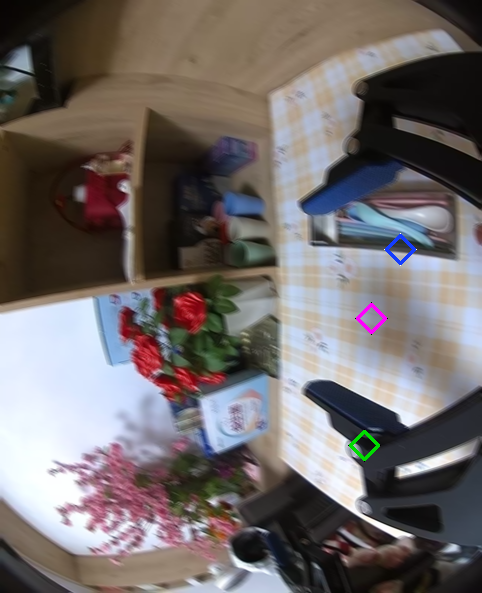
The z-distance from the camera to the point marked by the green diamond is 64mm.
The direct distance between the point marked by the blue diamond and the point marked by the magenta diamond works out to 148mm.
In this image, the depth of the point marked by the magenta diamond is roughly 378mm.
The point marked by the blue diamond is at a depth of 277mm.
